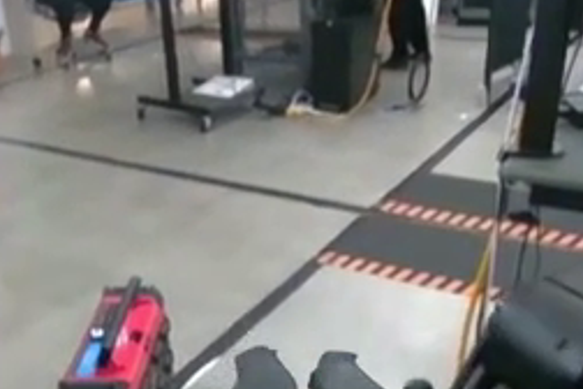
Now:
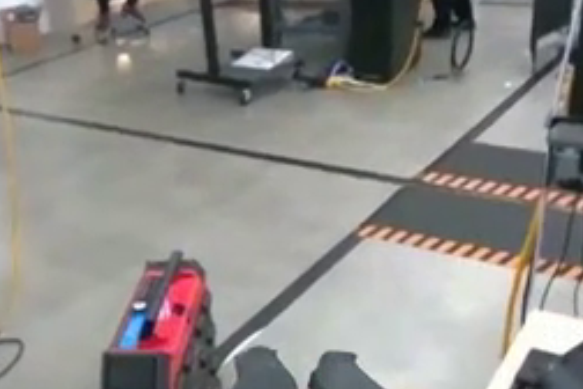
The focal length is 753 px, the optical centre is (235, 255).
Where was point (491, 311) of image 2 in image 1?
[446, 338]
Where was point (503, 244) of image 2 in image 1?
[458, 273]
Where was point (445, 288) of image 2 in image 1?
[402, 315]
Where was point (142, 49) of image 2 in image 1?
[103, 74]
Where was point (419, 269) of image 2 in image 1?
[378, 297]
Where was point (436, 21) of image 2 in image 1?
[393, 54]
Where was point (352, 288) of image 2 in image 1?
[311, 315]
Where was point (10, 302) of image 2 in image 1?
out of view
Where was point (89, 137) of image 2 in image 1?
[48, 162]
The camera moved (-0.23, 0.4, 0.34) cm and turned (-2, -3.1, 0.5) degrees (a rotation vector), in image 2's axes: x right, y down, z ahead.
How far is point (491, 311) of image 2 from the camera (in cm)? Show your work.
Same point in image 1: (446, 338)
Lens distortion: small
Corrected for the turn = (446, 338) rotated by (2, 3.1, -0.5) degrees = (491, 311)
Disparity in x = 491 − 491 = 0 px, too small to triangulate
Estimated depth ≈ 239.2 cm
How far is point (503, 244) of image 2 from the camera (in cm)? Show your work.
Same point in image 1: (458, 273)
Lens distortion: small
Corrected for the turn = (458, 273) rotated by (2, 3.1, -0.5) degrees = (503, 245)
Disparity in y = 245 − 244 = 1 px, too small to triangulate
Estimated depth ≈ 274.4 cm
